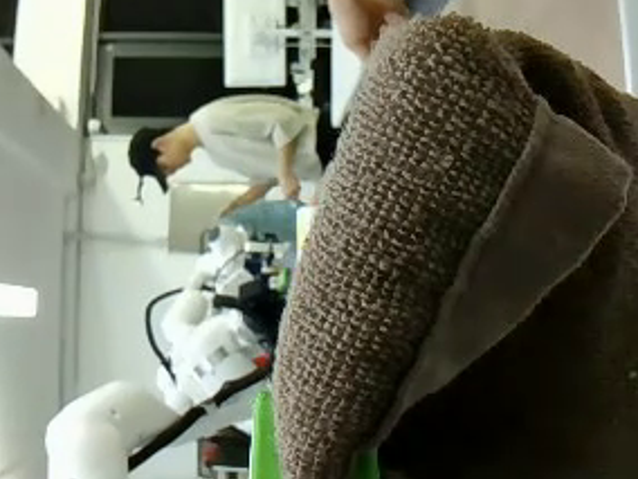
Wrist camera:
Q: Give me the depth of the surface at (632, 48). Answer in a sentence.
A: The surface at (632, 48) appears at a camera distance of 49.5 centimeters.
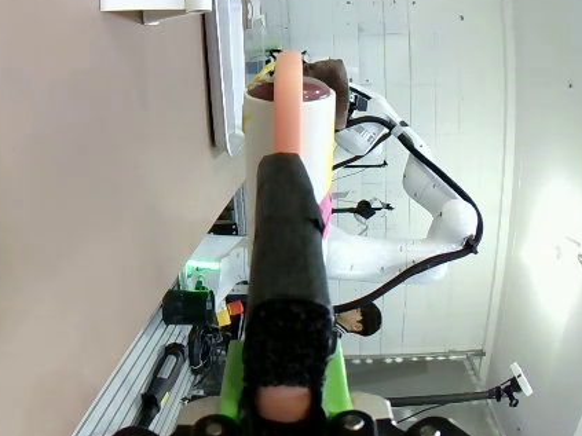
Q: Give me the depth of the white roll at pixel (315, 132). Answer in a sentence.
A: The white roll at pixel (315, 132) appears at a camera distance of 19.9 centimeters.
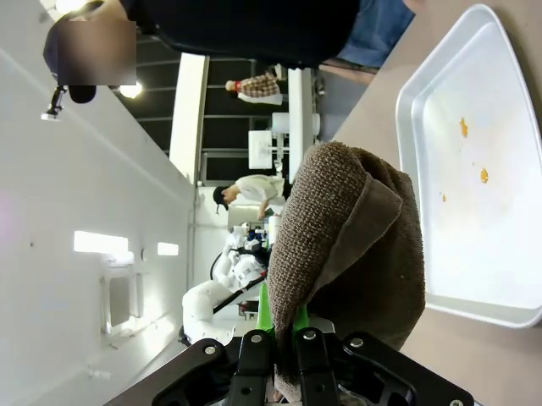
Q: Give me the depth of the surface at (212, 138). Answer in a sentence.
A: The surface at (212, 138) appears at a camera distance of 577.0 centimeters.
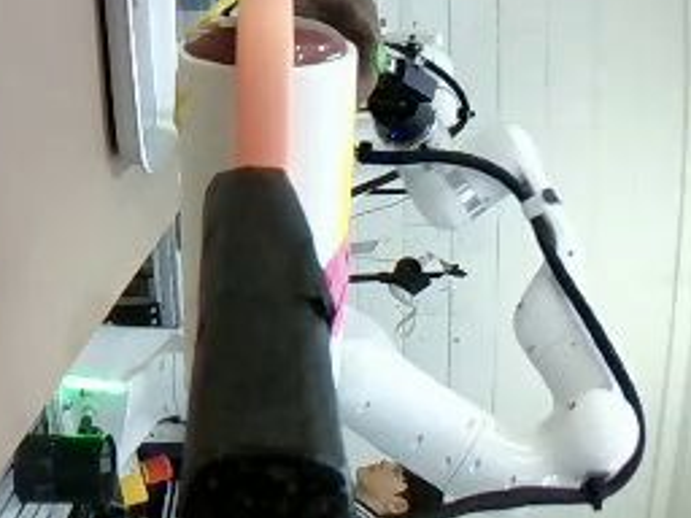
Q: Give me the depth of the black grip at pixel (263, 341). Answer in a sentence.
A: The black grip at pixel (263, 341) appears at a camera distance of 12.5 centimeters.
